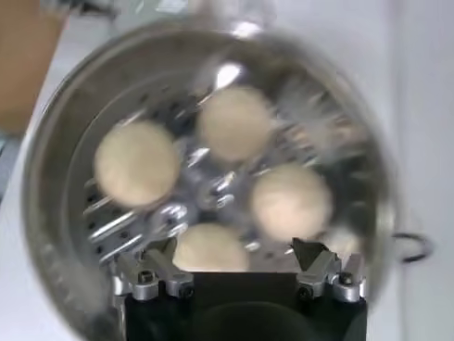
Question: Locate a baozi with one point.
Answer: <137, 163>

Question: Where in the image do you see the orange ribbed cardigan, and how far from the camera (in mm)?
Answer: There isn't an orange ribbed cardigan in this view.

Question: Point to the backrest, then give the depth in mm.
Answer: I don't see the backrest anywhere in the frame.

Question: Give a pixel on the steamer, and its distance along the optical axis in mm.
Answer: <51, 148>, 235 mm

